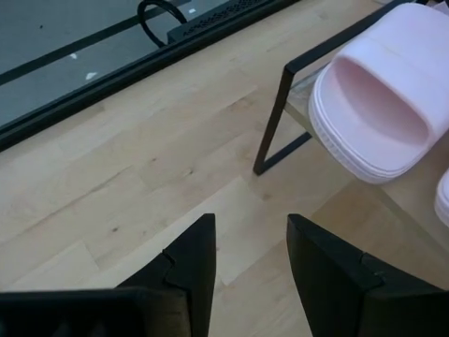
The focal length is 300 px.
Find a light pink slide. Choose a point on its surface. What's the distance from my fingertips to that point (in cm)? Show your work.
Where the fingertips would meet: at (252, 224), depth ≈ 11.0 cm
Light pink slide: at (403, 80), depth ≈ 20.8 cm
Forward = object depth - fingertip depth = 20.8 - 11.0 = 9.8 cm
Right of the fingertips ≈ 11.4 cm
Down from the fingertips ≈ -8.2 cm
Distance = √(forward² + right² + down²) = √(9.8² + 11.4² + (-8.2)²) = 17.1 cm
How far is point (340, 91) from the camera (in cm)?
23.4
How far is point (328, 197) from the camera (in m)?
0.383
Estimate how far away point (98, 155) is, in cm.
38.6
